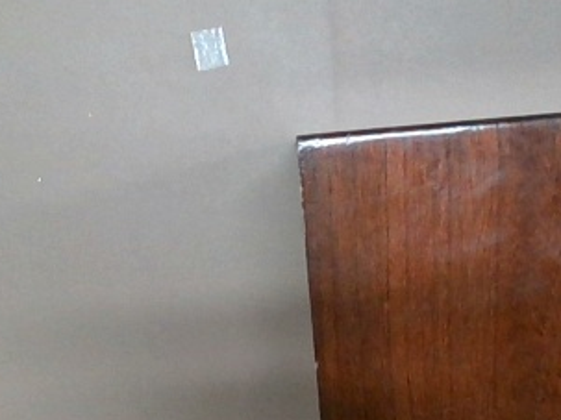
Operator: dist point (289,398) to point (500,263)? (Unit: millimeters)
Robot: About 279 millimeters apart.
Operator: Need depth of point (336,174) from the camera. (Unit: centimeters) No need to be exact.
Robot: Somewhere near 34 centimeters.
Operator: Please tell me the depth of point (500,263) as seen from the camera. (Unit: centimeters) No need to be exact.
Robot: It's roughly 34 centimeters from the lens.
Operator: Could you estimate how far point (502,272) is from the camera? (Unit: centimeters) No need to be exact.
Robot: 34 centimeters from the camera.
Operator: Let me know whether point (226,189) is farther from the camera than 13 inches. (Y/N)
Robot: Y
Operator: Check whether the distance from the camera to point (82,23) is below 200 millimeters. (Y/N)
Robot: N
